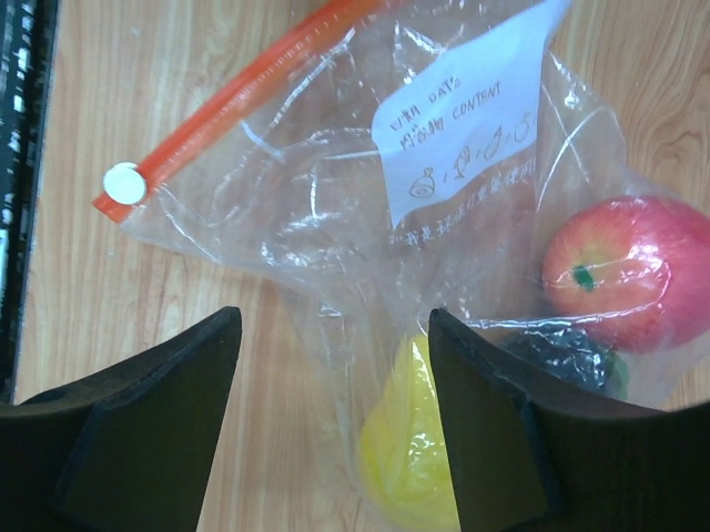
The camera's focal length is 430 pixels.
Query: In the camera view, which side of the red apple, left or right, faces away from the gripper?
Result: Right
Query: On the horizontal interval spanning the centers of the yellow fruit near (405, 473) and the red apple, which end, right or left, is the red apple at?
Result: Right
